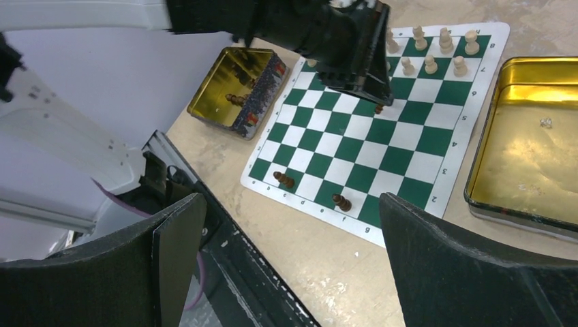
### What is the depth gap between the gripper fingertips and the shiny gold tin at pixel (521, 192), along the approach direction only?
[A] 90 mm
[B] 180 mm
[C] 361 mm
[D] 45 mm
A

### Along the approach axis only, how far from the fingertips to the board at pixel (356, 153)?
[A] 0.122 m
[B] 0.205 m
B

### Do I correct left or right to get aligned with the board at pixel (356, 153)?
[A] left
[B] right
B

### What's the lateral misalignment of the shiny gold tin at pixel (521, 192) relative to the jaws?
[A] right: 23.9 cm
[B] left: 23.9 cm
A

